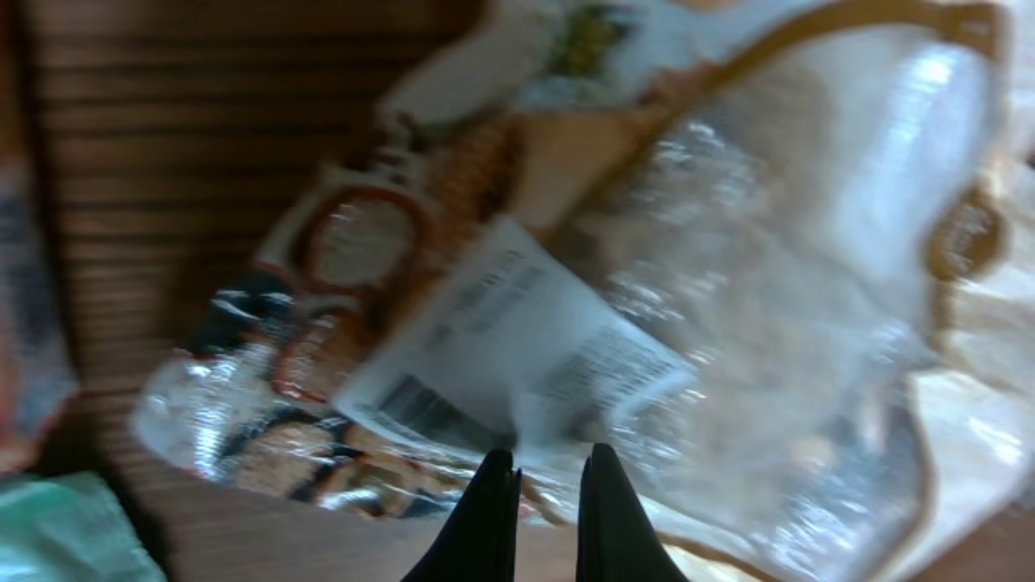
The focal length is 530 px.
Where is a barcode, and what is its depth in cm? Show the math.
Position in the image: (414, 406)
Opposite edges: (390, 391), (471, 449)
Size in pixels = √((471 − 390)² + (449 − 391)²) = 100 px
True size ≈ 2.0 cm
Distance from the camera = focal length × true size / size in pixels = 530 × 2.0 / 100 = 10.6 cm
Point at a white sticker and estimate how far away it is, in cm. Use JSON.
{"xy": [519, 362], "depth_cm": 9.6}
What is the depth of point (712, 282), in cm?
9.5
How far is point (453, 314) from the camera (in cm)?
9.2
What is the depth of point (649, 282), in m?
0.094
